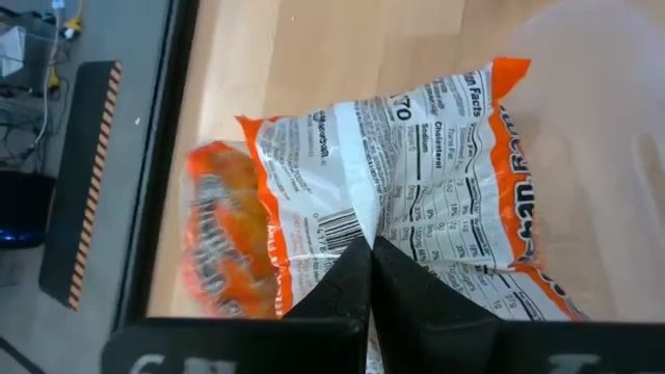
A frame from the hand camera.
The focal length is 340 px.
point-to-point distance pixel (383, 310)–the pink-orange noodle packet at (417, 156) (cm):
5.9
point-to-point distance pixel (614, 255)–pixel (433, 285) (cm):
13.7
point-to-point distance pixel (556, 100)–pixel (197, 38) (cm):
28.9
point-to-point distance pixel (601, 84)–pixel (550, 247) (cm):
8.3
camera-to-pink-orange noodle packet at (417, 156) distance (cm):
12.0
